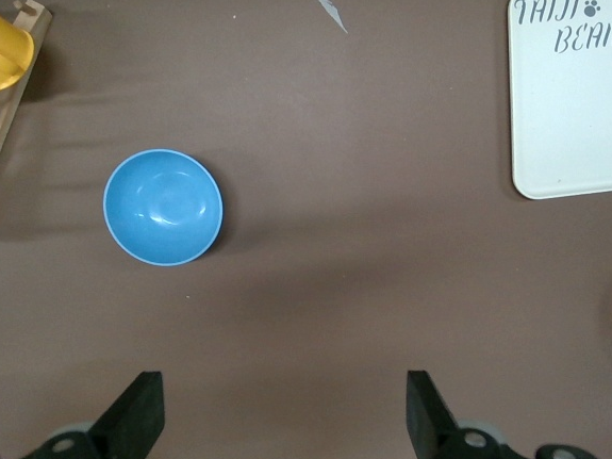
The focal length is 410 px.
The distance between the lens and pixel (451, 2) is 19 inches.
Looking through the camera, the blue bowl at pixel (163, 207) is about 20 inches away.
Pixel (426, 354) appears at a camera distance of 22 inches.
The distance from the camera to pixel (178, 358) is 22 inches.
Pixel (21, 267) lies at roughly 21 inches from the camera.
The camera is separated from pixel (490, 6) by 19 inches.
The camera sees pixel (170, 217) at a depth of 20 inches.
